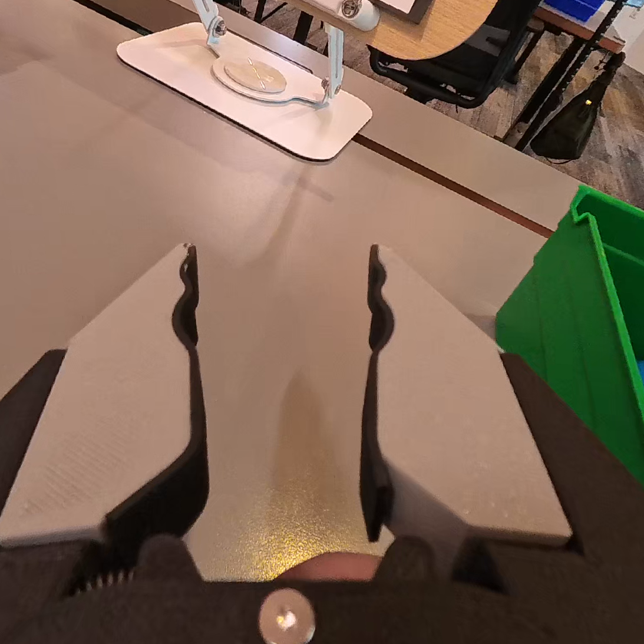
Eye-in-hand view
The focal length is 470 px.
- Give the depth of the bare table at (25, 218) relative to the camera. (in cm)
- 25 cm
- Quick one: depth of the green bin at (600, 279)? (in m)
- 0.23 m
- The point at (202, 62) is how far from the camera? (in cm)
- 44 cm
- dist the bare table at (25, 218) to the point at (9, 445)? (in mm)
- 233 mm
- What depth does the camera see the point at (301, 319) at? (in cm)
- 28 cm
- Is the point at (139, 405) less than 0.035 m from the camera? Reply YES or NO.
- NO
